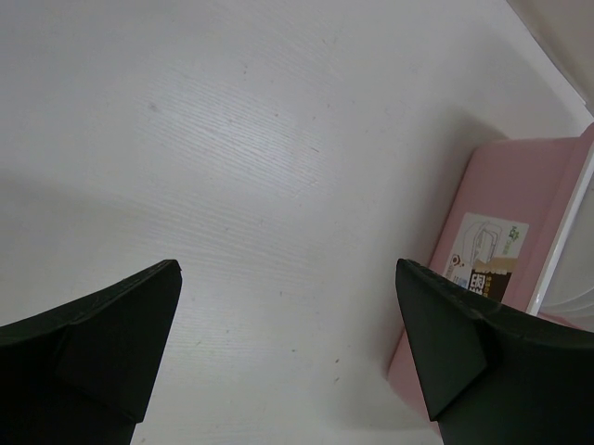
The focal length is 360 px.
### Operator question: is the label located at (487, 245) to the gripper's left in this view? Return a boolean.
false

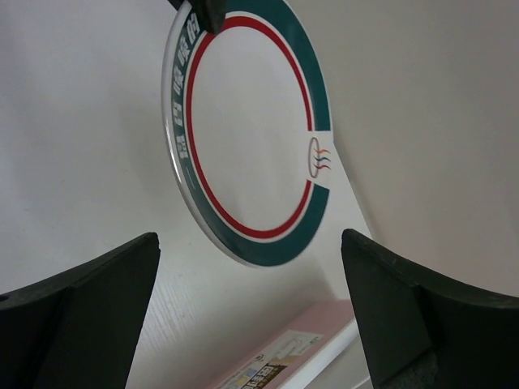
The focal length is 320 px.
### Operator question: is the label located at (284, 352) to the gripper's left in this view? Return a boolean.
false

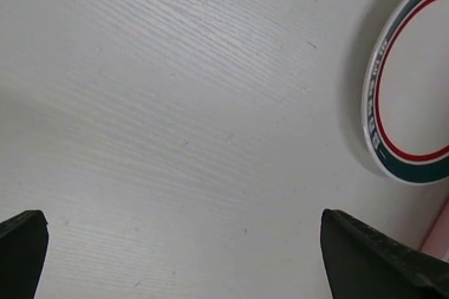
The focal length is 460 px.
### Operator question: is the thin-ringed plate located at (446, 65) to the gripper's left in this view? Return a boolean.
false

